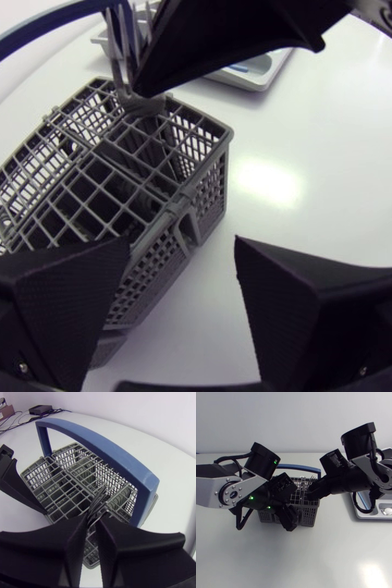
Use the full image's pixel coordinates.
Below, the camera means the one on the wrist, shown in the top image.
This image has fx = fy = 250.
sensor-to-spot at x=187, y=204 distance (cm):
13.9
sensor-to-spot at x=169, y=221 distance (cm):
13.3
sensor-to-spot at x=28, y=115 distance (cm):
37.9
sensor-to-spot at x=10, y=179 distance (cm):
15.3
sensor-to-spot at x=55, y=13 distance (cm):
7.4
